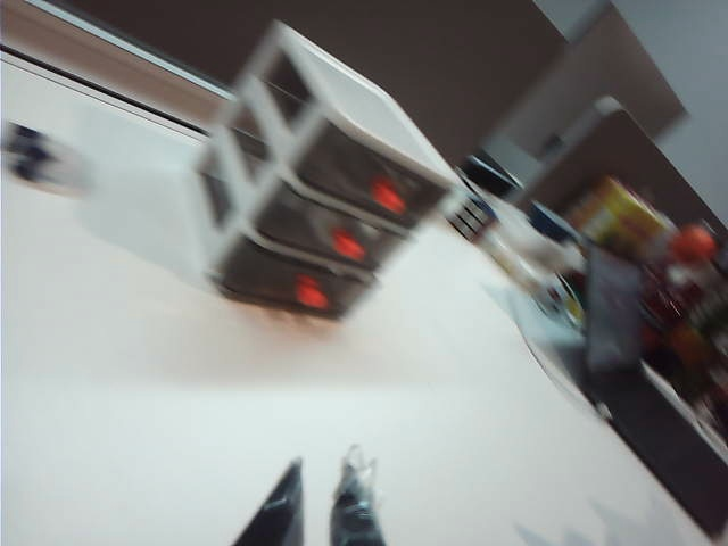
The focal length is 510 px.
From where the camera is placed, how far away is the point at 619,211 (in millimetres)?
1047

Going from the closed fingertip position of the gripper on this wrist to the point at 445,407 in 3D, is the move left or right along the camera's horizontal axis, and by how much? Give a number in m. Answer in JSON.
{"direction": "right", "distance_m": 0.073}

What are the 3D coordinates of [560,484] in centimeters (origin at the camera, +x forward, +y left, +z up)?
(48.9, -17.6, -19.7)

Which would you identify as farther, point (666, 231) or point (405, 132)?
point (666, 231)

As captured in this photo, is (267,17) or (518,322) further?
(518,322)

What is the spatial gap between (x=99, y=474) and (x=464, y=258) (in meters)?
0.674

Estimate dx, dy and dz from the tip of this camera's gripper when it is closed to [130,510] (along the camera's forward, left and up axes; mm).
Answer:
(134, 98, -66)

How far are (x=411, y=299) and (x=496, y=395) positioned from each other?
138 millimetres

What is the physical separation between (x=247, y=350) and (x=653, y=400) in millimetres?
723

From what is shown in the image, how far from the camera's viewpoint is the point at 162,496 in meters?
0.243

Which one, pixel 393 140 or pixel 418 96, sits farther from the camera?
pixel 418 96

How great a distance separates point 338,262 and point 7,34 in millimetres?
360

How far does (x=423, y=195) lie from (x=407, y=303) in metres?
0.193

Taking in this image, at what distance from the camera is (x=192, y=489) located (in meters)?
0.255

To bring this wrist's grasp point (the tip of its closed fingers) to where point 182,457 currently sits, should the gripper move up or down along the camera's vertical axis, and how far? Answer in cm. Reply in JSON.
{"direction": "down", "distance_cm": 5.5}

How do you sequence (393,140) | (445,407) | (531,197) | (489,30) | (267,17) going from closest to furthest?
1. (393,140)
2. (445,407)
3. (267,17)
4. (489,30)
5. (531,197)

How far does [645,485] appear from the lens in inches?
24.30

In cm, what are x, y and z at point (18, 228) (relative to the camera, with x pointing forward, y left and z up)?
(30.6, 21.0, 2.7)

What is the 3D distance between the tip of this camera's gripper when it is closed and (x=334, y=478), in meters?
0.239

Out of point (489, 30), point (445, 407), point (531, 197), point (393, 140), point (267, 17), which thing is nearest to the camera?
point (393, 140)

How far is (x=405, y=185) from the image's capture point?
1.285ft

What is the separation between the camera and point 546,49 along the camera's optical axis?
0.826 metres

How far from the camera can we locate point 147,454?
0.832ft

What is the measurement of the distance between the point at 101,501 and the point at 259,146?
0.903ft

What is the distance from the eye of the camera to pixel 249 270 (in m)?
0.376

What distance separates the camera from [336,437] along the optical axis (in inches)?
13.55

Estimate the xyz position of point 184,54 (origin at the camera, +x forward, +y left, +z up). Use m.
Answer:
(0.631, 0.229, 0.268)
